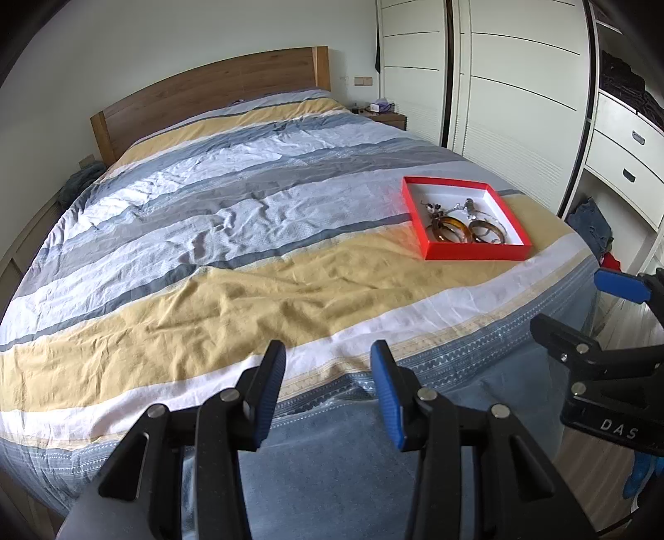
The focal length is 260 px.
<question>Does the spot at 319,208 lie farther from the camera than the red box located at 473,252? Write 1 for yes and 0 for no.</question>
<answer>1</answer>
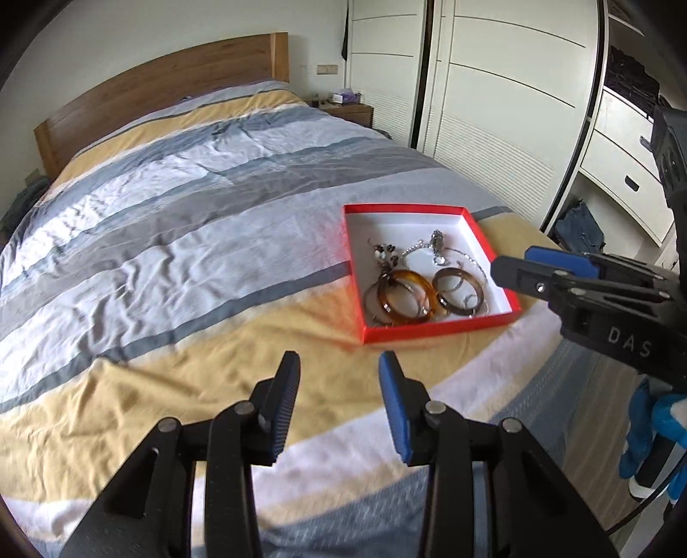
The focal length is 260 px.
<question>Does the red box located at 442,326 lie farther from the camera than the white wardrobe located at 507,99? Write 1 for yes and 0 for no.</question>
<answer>0</answer>
